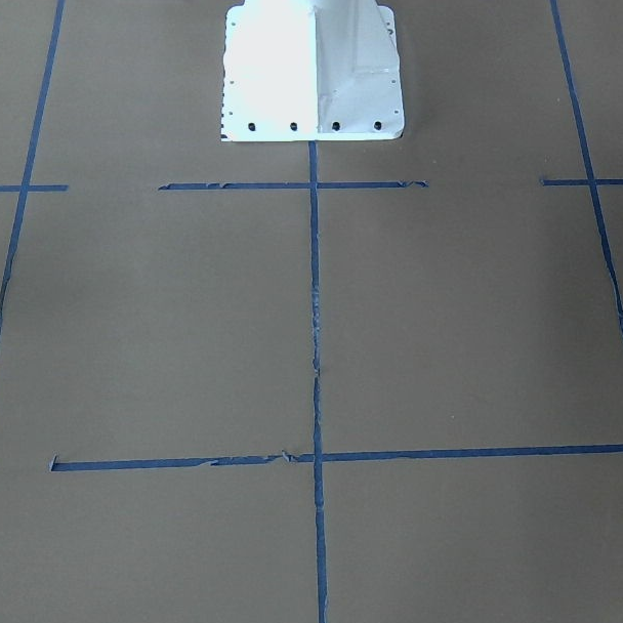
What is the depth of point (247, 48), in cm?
102.8
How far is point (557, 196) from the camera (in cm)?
101.1
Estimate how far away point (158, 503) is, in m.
0.805
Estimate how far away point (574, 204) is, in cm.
100.6
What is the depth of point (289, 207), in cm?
97.5
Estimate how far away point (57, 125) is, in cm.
101.8
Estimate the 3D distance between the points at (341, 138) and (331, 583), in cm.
62.4
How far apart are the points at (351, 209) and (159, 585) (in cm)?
54.5
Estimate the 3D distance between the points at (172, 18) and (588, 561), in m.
1.007
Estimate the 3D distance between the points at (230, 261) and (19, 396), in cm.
30.6
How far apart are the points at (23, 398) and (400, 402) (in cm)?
45.4
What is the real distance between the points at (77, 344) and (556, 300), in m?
0.618
